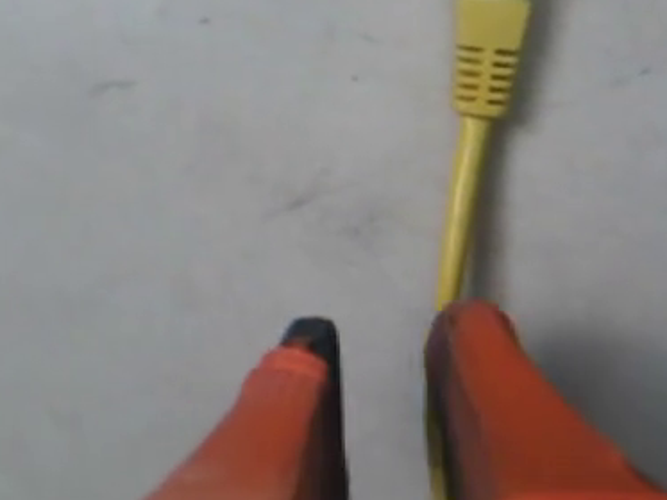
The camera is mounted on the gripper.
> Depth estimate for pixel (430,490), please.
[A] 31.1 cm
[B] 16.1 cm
B
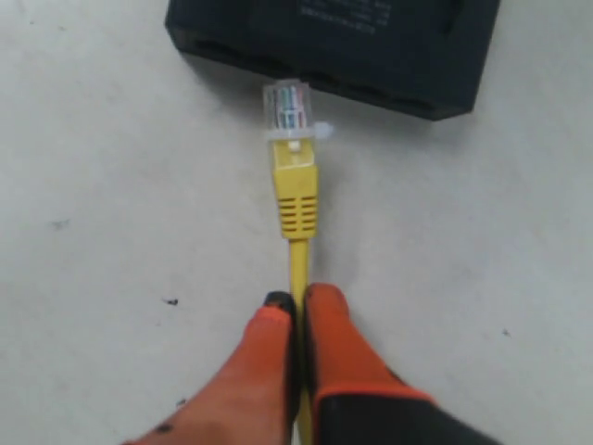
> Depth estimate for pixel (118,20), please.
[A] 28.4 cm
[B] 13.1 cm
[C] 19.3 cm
B
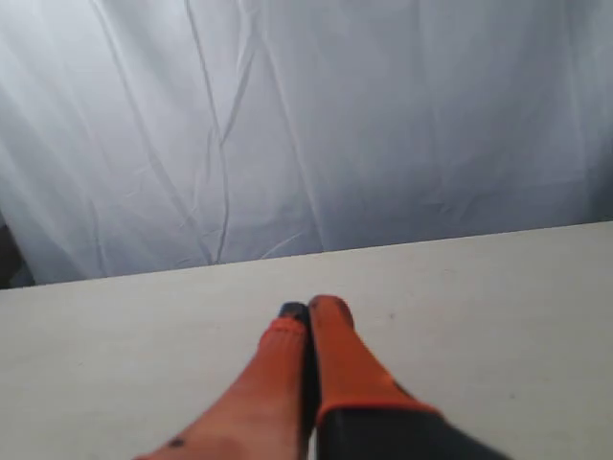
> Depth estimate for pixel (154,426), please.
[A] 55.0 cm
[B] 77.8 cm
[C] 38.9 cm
A
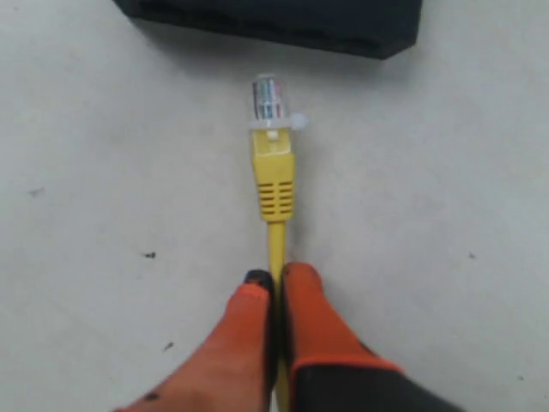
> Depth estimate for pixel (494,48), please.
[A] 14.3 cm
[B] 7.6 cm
A
